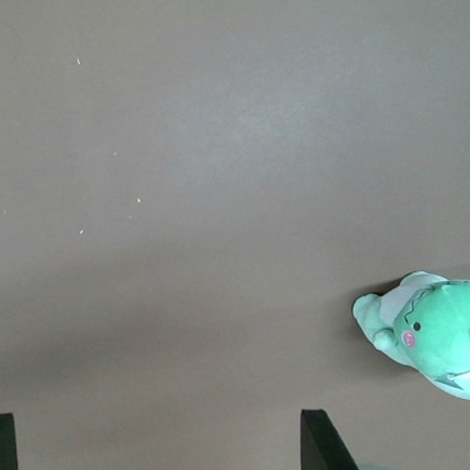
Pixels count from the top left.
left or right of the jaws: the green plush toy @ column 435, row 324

right

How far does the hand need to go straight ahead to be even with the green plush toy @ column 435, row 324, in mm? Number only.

265

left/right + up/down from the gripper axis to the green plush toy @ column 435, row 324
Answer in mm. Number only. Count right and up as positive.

[235, -44]

